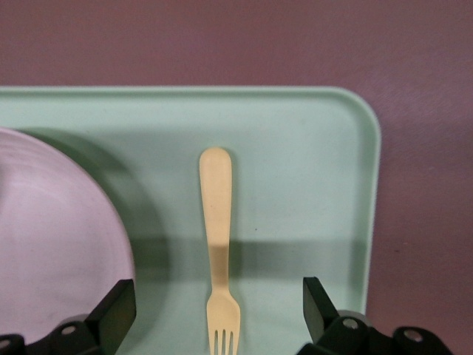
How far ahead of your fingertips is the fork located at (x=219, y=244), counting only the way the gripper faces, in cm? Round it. ~4 centimetres
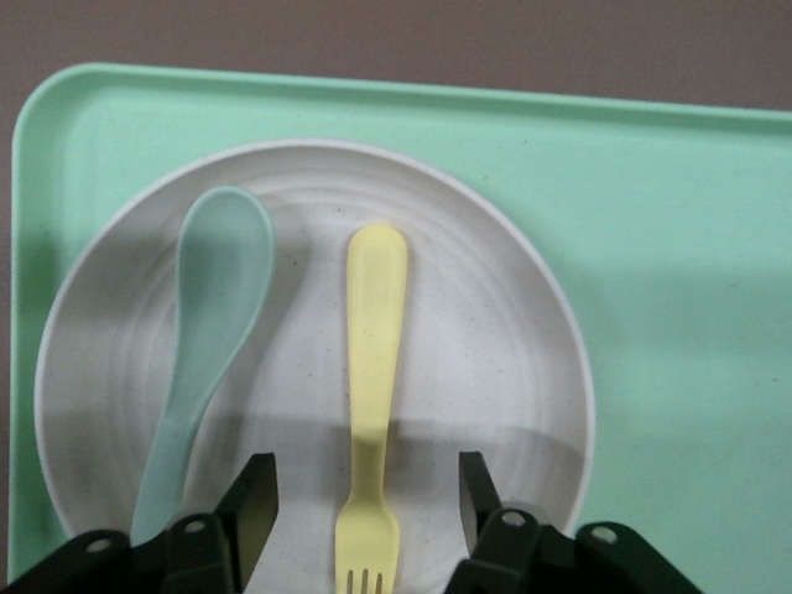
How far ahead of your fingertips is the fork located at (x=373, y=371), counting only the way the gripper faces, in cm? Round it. ~2 centimetres
